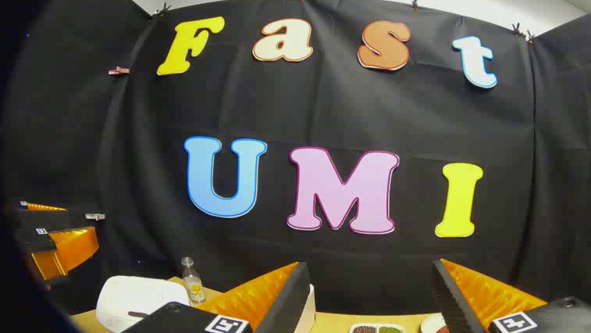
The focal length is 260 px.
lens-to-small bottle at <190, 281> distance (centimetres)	68
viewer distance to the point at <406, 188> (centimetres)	76
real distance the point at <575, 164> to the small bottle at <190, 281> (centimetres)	143
